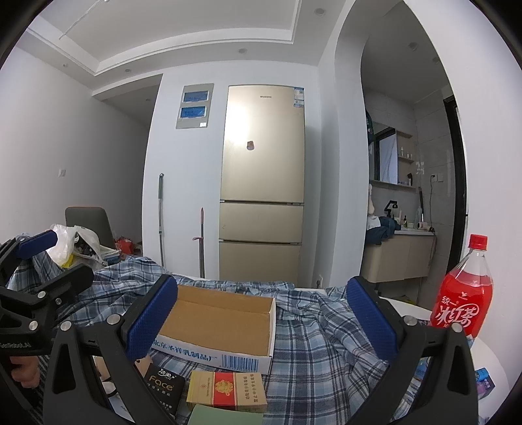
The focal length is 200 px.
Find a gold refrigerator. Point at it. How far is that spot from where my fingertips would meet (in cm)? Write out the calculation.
Where the fingertips would meet: pixel (261, 273), depth: about 12.9 cm
Gold refrigerator: pixel (261, 205), depth: about 122.0 cm
Forward = object depth - fingertip depth = 122.0 - 12.9 = 109.1 cm
Right of the fingertips: about 0.8 cm
Down from the fingertips: about -11.2 cm
Total distance = sqrt(forward^2 + right^2 + down^2) = sqrt(109.1^2 + 0.8^2 + (-11.2)^2) = 109.7 cm
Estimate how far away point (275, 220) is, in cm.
122.5
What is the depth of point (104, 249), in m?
0.54
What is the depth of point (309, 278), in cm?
177.8
